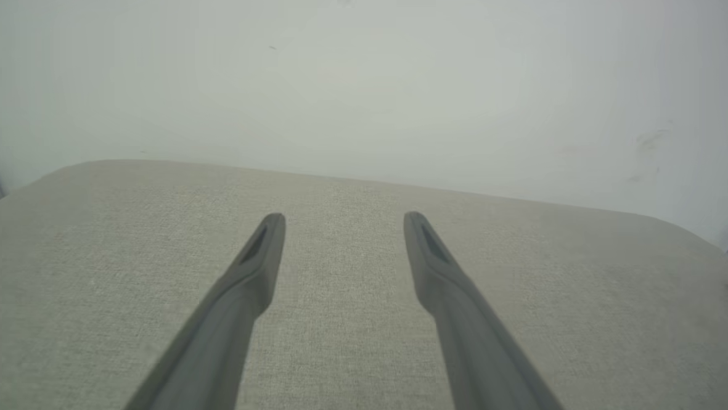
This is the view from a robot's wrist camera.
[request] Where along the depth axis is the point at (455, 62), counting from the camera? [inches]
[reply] About 21.5 in.
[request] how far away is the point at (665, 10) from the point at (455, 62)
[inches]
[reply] About 16.0 in.
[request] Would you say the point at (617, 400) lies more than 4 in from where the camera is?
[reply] Yes.
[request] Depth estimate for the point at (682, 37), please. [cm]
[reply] About 55.2 cm.
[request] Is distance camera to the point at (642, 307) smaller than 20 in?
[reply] Yes.
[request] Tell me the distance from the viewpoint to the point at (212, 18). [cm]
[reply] About 48.2 cm.
